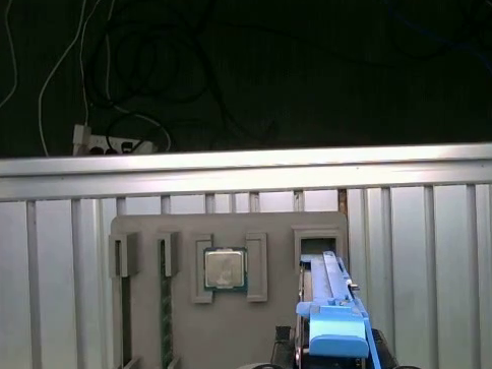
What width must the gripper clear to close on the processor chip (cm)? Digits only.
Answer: 3.5
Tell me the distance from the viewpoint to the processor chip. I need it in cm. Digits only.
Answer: 34.2
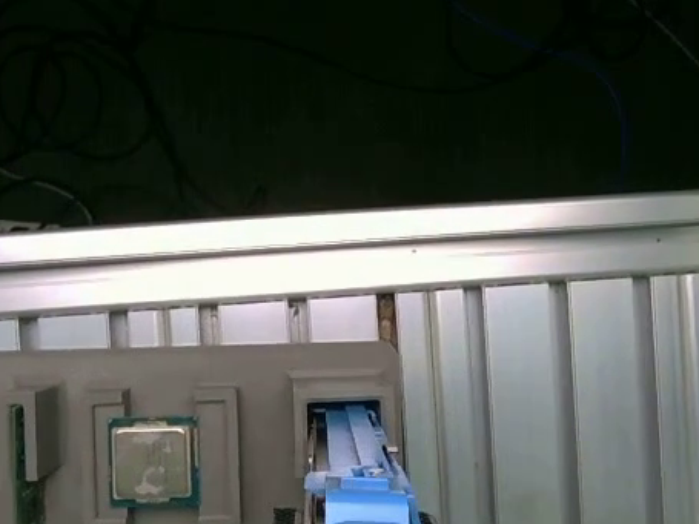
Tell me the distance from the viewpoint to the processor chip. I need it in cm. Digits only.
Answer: 25.1
